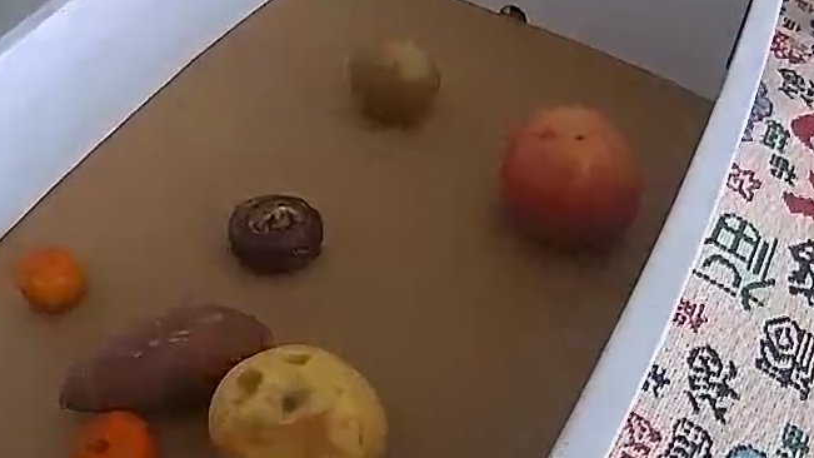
Input: To get the dark round fruit at pixel (275, 232) out of the picture by the longest sideways route, do I slide it left or right?
Output: Right
Input: If this photo were turned upside down, which would then appear higher in it: the brown pear or the dark round fruit at pixel (275, 232)?
Output: The dark round fruit
Input: To drop the white-walled cardboard box at pixel (610, 394) out of the shot soonest, which way should the camera pan, left or right?
Output: Left
Input: Which side edge, right or left, could the red apple at pixel (569, 175) reach with the shorter sideways trip?
Output: Right
Input: Which way should I push the red apple at pixel (569, 175) to get it closer to the dark round fruit at pixel (275, 232): left or right, from the camera's view?
Output: Left
